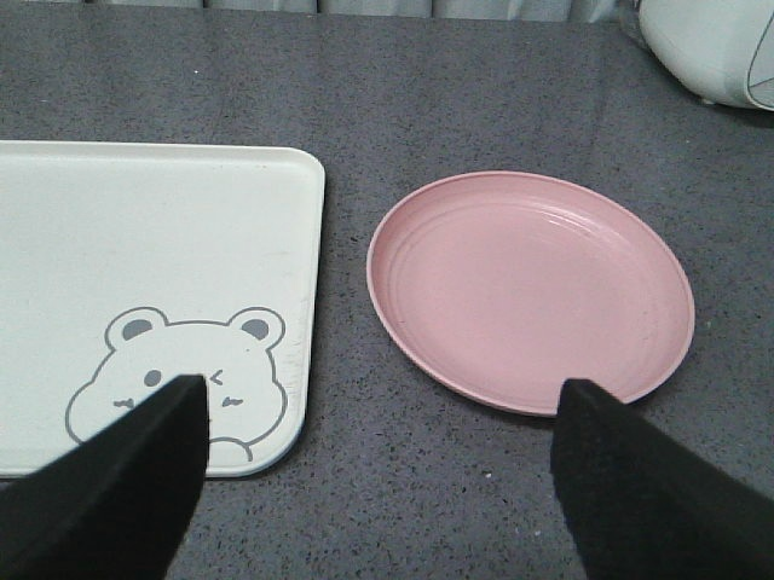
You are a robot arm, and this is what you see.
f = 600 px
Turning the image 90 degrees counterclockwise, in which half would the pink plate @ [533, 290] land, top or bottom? top
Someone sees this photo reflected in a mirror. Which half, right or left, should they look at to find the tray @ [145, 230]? right
